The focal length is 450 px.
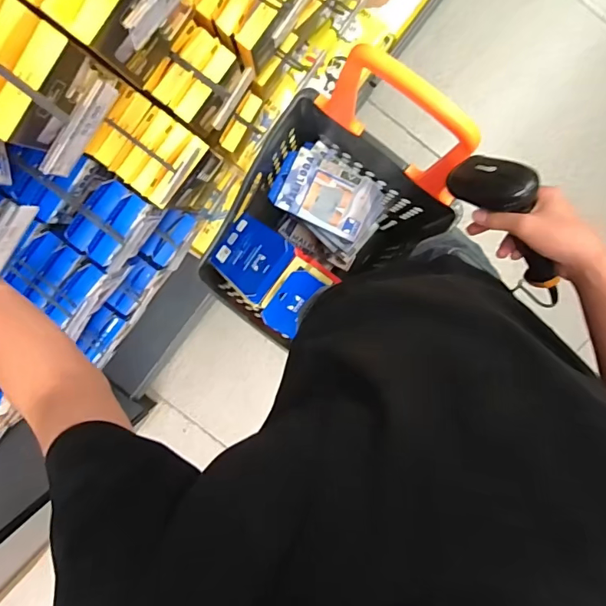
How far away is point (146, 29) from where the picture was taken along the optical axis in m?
0.411

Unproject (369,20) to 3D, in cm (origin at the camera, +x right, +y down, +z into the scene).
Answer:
(18.2, -77.3, 122.4)

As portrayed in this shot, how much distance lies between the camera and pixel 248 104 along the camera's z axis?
0.997m

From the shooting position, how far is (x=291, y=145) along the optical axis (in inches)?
38.60

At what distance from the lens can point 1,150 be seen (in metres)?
0.666

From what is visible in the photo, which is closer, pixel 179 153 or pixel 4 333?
pixel 4 333

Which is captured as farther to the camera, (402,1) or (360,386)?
(402,1)

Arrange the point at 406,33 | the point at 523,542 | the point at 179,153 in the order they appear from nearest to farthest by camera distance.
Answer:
the point at 523,542
the point at 179,153
the point at 406,33

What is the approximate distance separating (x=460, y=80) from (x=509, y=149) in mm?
301

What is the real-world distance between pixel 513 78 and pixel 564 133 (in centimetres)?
25.1

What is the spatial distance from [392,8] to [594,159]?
2.654 feet

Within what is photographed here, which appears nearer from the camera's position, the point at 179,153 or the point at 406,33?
the point at 179,153

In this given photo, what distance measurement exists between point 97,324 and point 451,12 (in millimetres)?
1355

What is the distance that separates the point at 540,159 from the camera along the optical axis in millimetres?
1385

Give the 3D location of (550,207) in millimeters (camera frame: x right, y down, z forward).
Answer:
(255, -98, 461)

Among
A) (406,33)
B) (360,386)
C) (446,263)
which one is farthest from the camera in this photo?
(406,33)

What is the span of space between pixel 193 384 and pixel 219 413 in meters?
0.134

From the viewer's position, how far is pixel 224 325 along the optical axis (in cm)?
148.9

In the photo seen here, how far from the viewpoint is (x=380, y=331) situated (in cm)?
37.5

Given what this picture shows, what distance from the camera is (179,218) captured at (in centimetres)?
104.5

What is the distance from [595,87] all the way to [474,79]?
370 millimetres

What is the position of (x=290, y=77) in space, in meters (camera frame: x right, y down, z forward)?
(-0.033, -0.598, 1.183)

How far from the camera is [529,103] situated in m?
1.479
